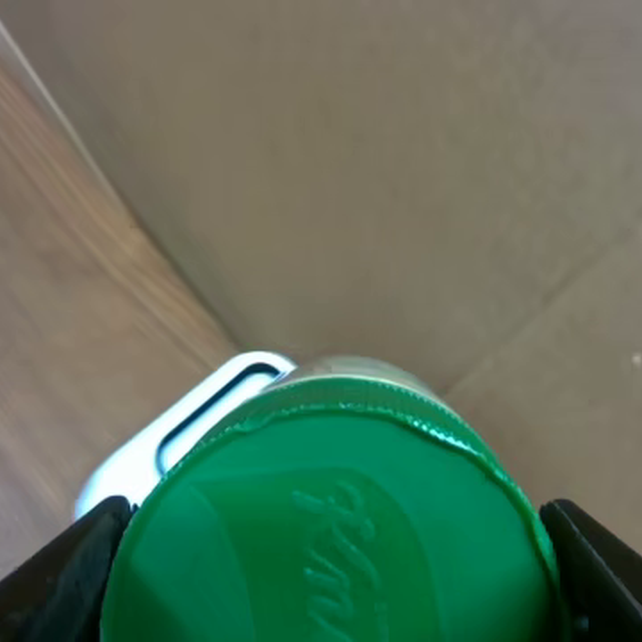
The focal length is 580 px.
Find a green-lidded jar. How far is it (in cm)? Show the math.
Pixel: (337, 526)
Endpoints: (147, 500), (526, 500)
Span in the image = 526 - 147 = 379 px
Actual span ≈ 5.2 cm
Distance from the camera = focal length × actual span / span in the image = 580 × 5.2 / 379 = 8.0 cm
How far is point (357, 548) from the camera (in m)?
0.080
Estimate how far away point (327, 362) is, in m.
0.394
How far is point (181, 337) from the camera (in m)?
0.415
